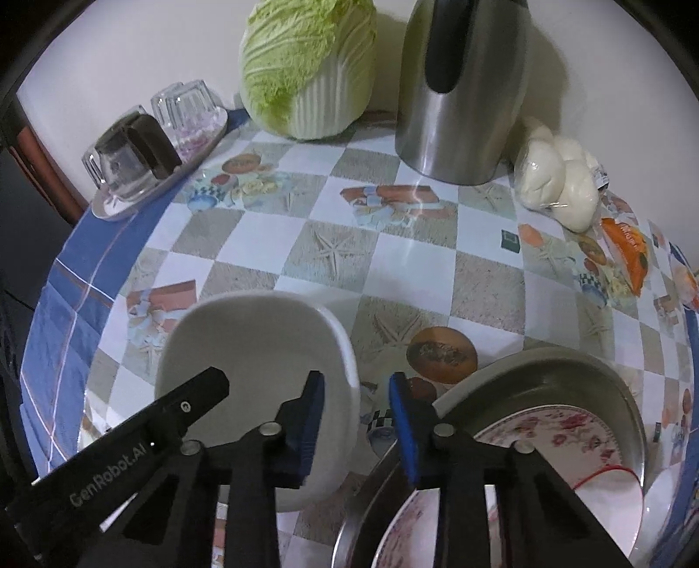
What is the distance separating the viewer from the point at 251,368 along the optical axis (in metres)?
0.17

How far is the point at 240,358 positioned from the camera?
0.16 m

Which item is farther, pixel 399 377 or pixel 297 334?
pixel 297 334

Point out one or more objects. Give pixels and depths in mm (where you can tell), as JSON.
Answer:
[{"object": "metal basin", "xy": [568, 363], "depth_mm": 121}, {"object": "glass pot", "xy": [149, 149]}, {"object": "floral plate", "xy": [551, 437], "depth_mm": 119}, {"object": "orange packet", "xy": [629, 249]}, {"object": "steel jug", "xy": [463, 88]}, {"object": "white squarish bowl", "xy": [254, 350], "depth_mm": 162}]

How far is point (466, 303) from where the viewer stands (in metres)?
0.19

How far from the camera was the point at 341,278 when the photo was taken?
0.20 metres

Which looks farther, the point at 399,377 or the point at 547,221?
the point at 547,221

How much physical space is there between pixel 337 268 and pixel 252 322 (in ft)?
0.28

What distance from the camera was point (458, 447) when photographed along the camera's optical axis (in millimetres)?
69

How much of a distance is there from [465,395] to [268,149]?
0.33 metres

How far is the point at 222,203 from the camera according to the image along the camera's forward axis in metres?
0.24

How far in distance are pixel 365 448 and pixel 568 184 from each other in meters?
0.30

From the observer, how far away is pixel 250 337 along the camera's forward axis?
153 millimetres

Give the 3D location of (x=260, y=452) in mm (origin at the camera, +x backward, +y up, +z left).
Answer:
(-66, -42, 27)

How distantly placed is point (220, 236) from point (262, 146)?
14.7 cm

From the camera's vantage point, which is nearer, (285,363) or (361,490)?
(361,490)

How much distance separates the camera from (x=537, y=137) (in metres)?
0.20

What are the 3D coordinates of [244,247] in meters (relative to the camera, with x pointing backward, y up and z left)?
(-0.218, 0.054, 0.096)
